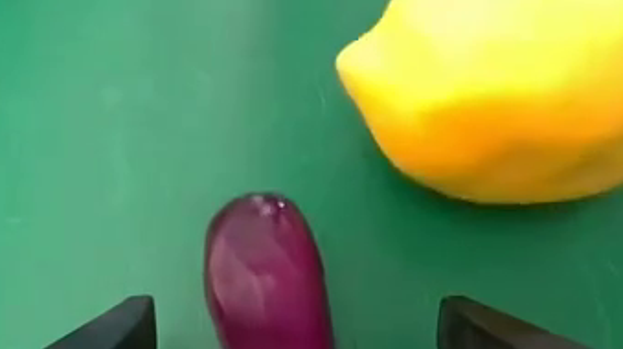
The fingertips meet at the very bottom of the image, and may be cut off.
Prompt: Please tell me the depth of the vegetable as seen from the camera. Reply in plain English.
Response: About 4.3 inches.

